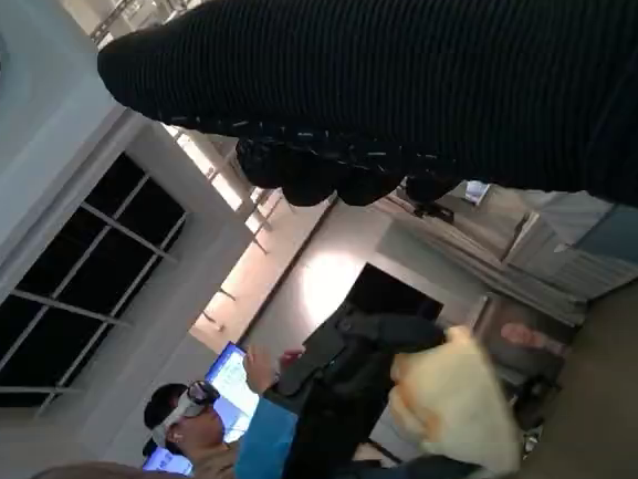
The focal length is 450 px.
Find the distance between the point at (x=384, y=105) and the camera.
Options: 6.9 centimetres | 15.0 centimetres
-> 6.9 centimetres
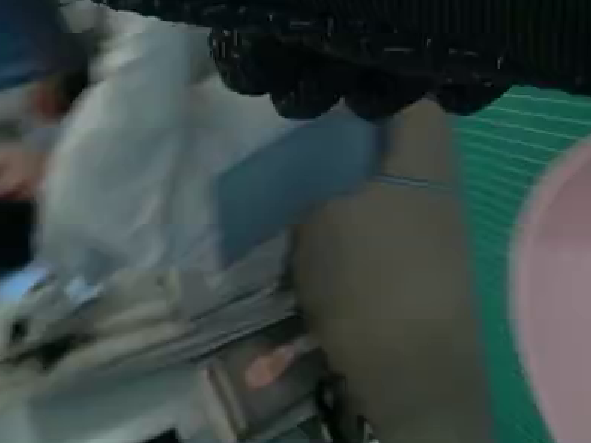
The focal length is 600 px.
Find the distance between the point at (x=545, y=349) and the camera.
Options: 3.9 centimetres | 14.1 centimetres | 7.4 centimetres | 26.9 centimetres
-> 26.9 centimetres
